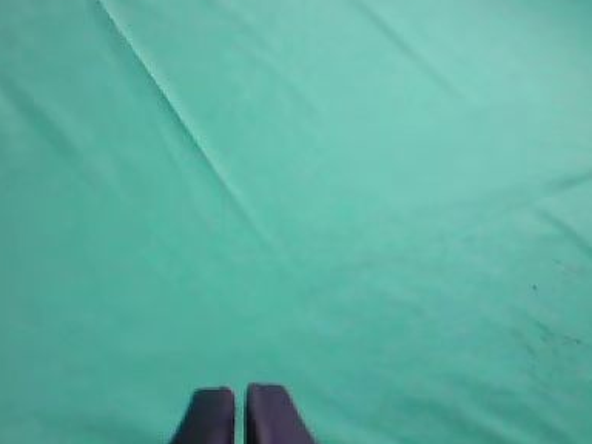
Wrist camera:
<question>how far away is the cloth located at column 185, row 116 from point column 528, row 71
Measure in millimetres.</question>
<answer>About 317 millimetres apart.</answer>
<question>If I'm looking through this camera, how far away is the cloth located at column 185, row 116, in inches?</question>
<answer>22.3 inches or so.</answer>
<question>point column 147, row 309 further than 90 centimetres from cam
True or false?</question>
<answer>False.</answer>
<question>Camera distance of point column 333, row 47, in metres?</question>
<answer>That's 0.658 metres.</answer>
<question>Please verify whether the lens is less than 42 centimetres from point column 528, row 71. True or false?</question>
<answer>False.</answer>
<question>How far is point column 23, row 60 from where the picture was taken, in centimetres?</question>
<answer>Around 56.6 centimetres.</answer>
